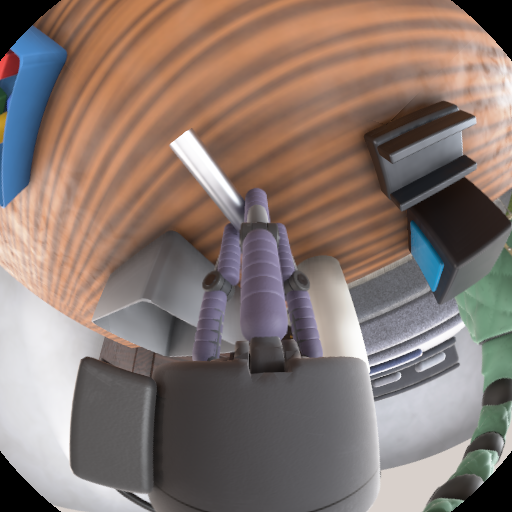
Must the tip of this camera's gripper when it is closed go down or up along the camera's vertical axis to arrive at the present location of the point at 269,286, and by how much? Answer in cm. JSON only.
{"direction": "down", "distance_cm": 2.7}

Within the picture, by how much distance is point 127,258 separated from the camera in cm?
20.7

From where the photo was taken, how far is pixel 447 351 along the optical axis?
1705 mm

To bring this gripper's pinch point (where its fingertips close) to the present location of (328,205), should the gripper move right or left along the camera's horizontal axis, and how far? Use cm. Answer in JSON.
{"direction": "right", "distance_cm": 6.5}

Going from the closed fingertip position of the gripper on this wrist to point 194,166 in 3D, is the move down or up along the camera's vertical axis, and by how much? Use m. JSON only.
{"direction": "up", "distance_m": 0.029}

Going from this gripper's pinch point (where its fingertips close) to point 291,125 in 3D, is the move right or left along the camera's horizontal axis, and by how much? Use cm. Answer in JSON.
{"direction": "right", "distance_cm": 2.5}

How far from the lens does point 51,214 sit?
0.143 meters

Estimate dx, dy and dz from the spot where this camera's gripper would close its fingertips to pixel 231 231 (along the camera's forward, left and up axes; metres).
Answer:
(0.002, 0.017, -0.001)

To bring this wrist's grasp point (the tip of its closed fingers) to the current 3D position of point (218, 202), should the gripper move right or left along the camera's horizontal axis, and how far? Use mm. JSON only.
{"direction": "left", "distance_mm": 22}

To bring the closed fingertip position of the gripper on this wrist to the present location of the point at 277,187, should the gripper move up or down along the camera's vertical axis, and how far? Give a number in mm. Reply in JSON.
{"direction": "up", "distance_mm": 37}

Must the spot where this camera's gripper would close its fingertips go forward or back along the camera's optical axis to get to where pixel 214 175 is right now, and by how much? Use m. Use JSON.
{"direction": "back", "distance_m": 0.032}

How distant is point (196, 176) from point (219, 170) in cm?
1.3

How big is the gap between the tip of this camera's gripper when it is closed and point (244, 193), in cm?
4.1

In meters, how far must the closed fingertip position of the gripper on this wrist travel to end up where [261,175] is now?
0.045

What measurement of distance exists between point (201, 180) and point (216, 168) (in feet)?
0.035

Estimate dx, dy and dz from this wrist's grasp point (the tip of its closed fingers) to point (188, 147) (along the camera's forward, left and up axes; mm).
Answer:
(-46, 34, 37)

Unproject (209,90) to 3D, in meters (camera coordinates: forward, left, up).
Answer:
(0.091, 0.030, 0.107)

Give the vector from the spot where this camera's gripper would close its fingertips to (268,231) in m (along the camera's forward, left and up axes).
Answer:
(-0.052, -0.005, -0.008)

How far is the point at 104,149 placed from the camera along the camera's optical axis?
109 mm

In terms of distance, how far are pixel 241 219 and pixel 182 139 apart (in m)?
0.060
